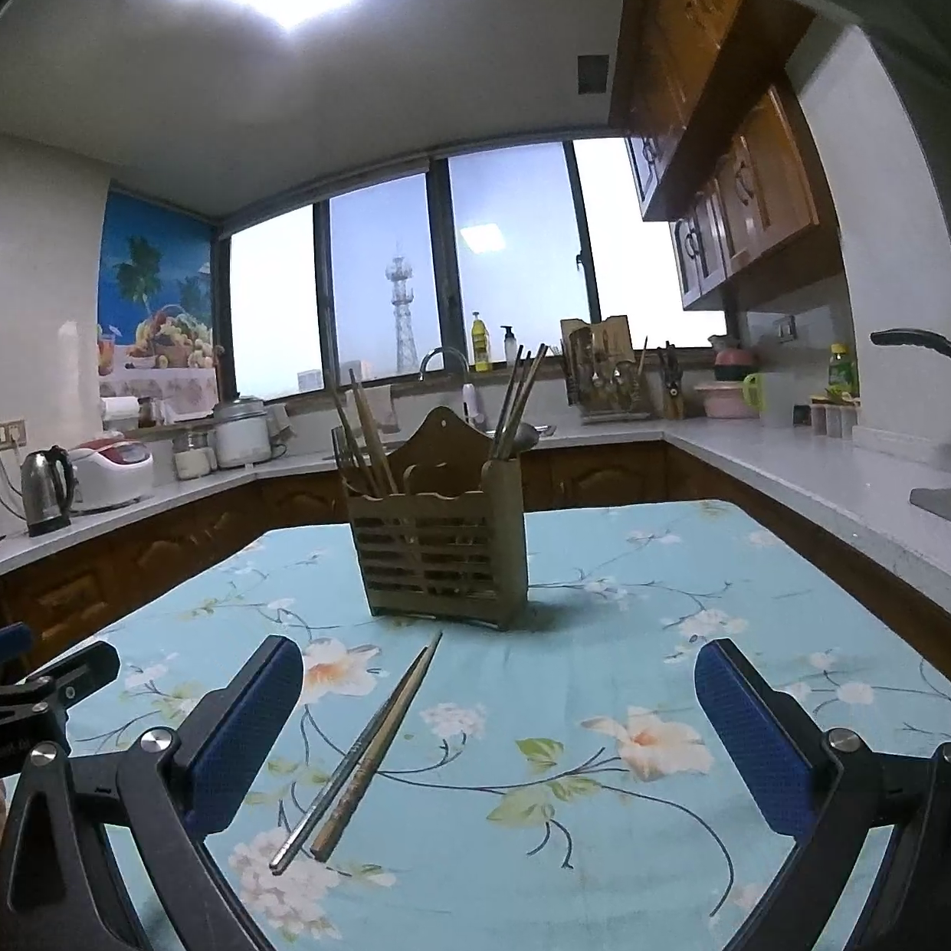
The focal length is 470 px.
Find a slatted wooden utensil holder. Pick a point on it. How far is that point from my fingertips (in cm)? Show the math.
Where the fingertips would meet: at (499, 633), depth: about 12.9 cm
Slatted wooden utensil holder: at (441, 549), depth: about 38.9 cm
Ahead = object depth - fingertip depth = 38.9 - 12.9 = 26.0 cm
Right of the fingertips: about -4.6 cm
Down from the fingertips: about 0.2 cm
Distance = sqrt(ahead^2 + right^2 + down^2) = sqrt(26.0^2 + (-4.6)^2 + 0.2^2) = 26.4 cm
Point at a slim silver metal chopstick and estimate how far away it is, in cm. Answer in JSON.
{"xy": [355, 749], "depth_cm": 24.1}
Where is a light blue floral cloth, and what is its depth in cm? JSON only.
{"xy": [555, 812], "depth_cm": 18.6}
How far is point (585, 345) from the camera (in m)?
1.672
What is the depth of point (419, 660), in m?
0.343
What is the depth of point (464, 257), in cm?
203.1
